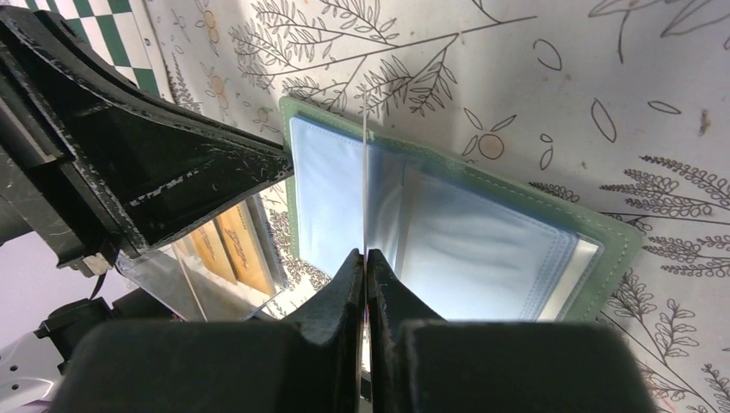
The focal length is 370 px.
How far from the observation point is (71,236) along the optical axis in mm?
142

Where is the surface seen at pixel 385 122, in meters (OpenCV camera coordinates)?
(0.007, -0.037, 0.155)

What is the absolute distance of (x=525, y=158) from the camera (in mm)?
124

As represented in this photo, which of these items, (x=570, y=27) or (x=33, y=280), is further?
(x=33, y=280)

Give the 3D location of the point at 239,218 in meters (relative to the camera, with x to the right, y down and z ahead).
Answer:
(-0.088, 0.006, 0.254)

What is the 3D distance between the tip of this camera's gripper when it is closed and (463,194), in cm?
4.5

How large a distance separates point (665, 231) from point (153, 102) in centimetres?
20.2

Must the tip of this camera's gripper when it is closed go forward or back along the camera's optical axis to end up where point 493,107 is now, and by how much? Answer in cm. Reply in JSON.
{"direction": "back", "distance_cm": 2.6}

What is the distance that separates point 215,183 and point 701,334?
0.635ft

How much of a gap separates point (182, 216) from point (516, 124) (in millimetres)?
150

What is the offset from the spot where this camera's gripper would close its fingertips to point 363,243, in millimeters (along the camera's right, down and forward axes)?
(-2, -2, 34)

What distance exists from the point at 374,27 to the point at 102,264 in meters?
0.141

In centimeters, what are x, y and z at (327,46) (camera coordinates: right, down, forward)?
(-1.7, -7.0, 15.7)

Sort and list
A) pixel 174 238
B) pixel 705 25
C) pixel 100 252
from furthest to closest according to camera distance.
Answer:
pixel 174 238 > pixel 100 252 > pixel 705 25

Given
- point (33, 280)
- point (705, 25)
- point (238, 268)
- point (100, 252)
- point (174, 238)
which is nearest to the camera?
point (705, 25)

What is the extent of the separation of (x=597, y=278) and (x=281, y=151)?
0.485 ft

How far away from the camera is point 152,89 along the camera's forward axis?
281 mm

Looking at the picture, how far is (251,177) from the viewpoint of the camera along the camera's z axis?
18.6 cm

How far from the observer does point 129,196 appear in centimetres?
15.9

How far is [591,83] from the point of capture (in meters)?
0.103

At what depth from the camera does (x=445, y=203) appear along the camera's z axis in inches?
5.65

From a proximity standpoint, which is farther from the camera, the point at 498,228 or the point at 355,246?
the point at 355,246

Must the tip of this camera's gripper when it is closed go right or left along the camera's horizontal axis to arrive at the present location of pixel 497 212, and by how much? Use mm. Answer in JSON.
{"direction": "right", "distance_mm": 46}

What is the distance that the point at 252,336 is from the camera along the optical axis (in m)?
0.033

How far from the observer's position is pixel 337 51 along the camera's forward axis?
6.10 inches

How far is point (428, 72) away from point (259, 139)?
97 mm

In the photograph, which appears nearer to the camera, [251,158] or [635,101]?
[635,101]
